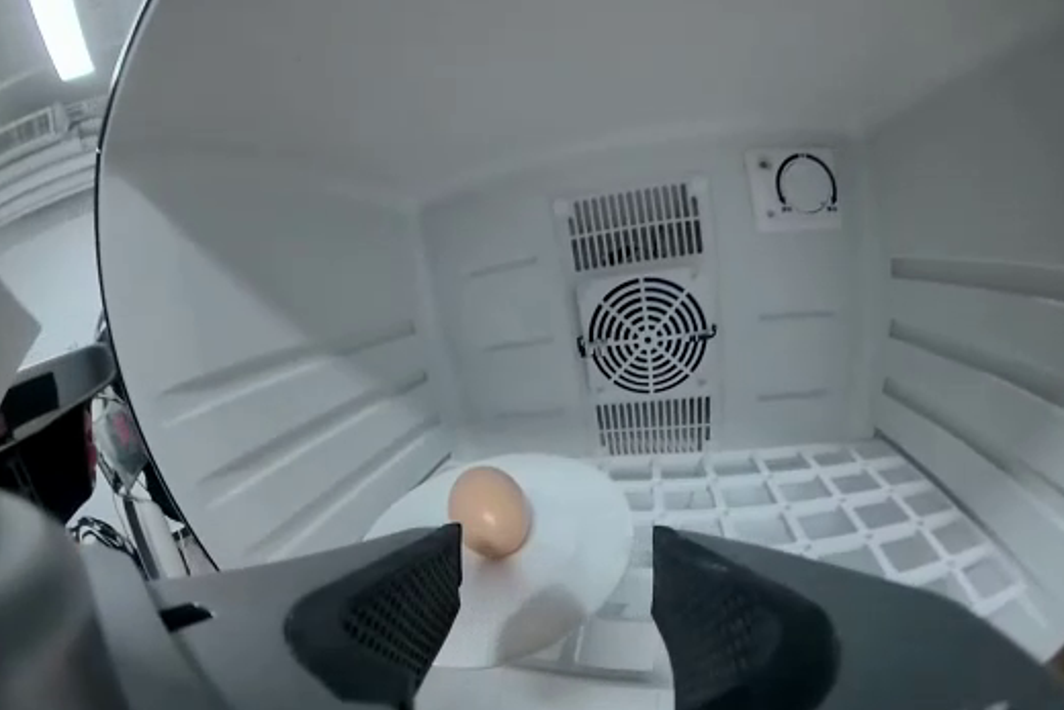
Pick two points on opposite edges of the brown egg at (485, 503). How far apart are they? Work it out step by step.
Physical size ≈ 4.7 cm
Endpoints: (467, 471), (514, 553)
Size in pixels = √((514 − 467)² + (553 − 471)²) = 95 px
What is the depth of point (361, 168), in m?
0.148
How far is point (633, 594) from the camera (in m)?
0.114
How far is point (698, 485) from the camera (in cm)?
17.0
